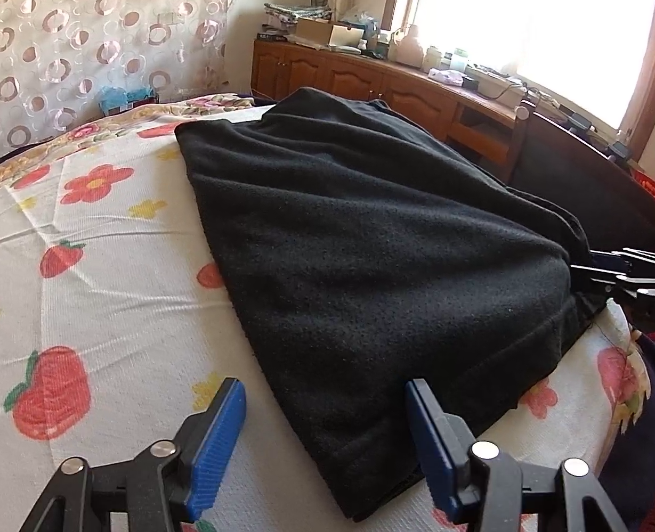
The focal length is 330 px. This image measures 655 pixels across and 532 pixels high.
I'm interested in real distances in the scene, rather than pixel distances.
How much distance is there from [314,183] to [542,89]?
1.61m

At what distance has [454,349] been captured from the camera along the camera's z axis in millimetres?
128

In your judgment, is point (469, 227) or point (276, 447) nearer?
point (276, 447)

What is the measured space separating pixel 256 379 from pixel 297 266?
0.06 metres

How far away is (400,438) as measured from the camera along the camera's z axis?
0.10 metres

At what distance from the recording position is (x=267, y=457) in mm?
105

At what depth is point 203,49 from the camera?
1.61 meters

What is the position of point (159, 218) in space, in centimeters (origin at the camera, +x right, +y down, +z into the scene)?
(-11.0, -3.4, 19.6)

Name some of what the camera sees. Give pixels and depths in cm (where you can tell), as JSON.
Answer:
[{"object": "cluttered brown wooden cabinet", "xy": [360, 79], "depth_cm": 138.1}, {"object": "circle-patterned sheer curtain", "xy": [66, 36]}, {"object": "bright window", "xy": [534, 16]}]

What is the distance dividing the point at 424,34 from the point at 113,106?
65.43 inches

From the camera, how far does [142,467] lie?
0.196ft

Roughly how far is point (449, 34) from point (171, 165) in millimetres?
1812

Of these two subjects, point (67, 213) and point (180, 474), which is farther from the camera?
point (67, 213)

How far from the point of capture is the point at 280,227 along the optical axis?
0.567 feet

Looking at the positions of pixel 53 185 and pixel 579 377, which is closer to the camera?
pixel 579 377

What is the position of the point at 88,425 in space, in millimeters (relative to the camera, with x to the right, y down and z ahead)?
(-98, 62, 96)

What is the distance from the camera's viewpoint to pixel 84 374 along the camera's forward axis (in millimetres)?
112

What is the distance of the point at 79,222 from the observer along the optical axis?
0.18 meters
